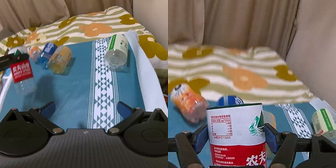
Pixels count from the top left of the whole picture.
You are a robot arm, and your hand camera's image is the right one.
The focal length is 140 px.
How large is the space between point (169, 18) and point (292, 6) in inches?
46.88

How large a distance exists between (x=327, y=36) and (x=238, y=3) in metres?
0.828

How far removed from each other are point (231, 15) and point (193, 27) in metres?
0.366

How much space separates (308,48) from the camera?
3.408 feet

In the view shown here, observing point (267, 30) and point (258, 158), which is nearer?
point (258, 158)

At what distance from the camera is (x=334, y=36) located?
0.783m

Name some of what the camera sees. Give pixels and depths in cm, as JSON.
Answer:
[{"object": "gripped cup", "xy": [236, 133], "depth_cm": 11.4}]

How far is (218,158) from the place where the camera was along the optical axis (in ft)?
0.367

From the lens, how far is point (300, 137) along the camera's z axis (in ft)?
1.106

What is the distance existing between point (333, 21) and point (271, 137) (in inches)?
38.77

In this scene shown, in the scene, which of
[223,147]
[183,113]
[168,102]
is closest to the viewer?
[223,147]

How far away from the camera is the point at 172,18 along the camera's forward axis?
1.092 meters

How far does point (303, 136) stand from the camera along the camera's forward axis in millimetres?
341

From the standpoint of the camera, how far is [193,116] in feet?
0.845

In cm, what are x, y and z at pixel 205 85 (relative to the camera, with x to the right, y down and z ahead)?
(-22.6, 0.7, 66.4)

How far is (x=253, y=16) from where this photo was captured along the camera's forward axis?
1.269m

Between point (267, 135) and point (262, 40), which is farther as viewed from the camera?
point (262, 40)

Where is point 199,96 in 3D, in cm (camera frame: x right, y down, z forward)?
(-10.9, 2.4, 27.8)
